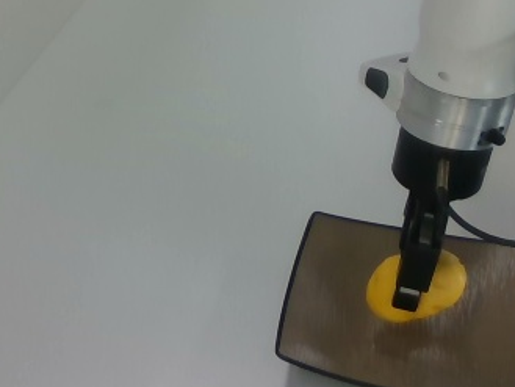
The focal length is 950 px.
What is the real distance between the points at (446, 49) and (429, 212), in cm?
14.9
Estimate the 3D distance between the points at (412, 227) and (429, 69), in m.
0.150
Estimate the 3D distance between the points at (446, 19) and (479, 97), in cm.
6.9
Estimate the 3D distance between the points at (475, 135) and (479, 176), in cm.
5.3
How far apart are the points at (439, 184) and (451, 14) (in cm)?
14.9
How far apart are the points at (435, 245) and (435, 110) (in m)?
0.114
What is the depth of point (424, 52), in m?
0.739
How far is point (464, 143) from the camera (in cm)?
74.5
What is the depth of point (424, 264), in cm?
78.6
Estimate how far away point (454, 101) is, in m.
0.728
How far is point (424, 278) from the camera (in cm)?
79.6
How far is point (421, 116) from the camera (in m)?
0.752
